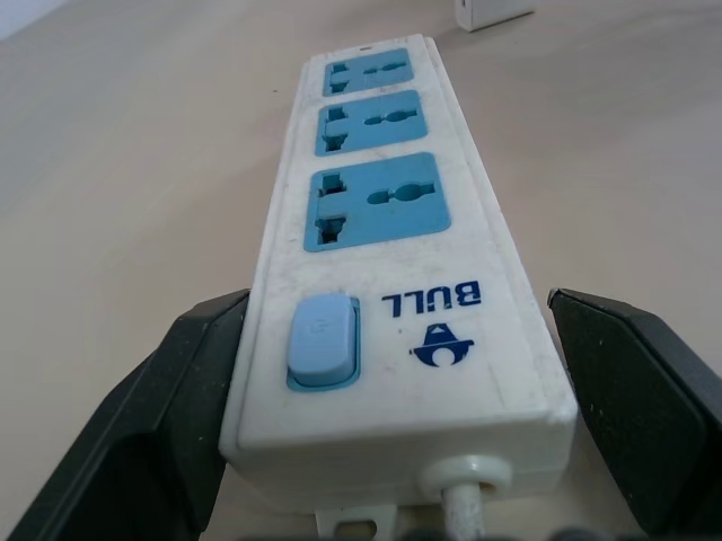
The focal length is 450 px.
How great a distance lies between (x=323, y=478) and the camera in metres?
0.073

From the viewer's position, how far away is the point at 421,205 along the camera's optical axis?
9.9cm

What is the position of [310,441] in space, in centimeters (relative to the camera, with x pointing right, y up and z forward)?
(-0.8, -2.5, 6.6)

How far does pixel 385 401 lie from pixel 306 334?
0.017 metres

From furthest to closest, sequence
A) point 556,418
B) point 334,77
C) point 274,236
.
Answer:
1. point 334,77
2. point 274,236
3. point 556,418

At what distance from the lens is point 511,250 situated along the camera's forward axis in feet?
0.279

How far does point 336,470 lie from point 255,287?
0.125 ft

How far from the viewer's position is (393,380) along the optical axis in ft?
0.229

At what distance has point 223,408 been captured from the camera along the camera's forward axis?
75 millimetres

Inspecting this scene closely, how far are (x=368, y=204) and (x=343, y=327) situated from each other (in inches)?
1.52

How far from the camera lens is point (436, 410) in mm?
65

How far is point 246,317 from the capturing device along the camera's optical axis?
0.278 ft

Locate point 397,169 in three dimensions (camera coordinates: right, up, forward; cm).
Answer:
(0.9, 2.6, 11.1)

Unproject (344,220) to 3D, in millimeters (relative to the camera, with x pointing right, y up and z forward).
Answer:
(-4, 12, 102)

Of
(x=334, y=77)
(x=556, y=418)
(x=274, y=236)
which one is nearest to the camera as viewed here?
(x=556, y=418)

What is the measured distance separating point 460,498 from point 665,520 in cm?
3.0

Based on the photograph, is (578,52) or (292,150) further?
(578,52)

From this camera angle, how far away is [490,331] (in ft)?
0.237

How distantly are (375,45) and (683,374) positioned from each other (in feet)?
0.518

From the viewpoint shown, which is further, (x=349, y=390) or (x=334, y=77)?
(x=334, y=77)

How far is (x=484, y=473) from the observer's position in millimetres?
69

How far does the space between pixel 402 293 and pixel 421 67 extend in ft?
0.341
